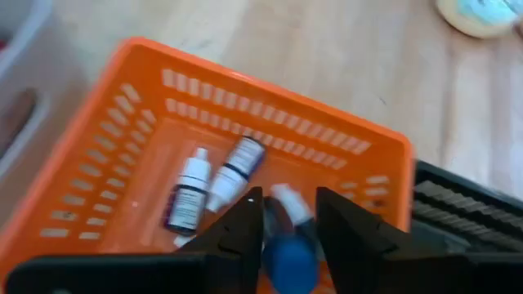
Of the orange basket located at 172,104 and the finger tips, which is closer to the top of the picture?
the orange basket located at 172,104
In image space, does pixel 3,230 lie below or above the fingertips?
below
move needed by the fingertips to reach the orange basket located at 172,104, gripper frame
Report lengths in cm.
left by 7 cm, then up by 3 cm, then forward by 6 cm
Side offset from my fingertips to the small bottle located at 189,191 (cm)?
left by 5 cm
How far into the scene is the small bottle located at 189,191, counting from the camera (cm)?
about 15 cm
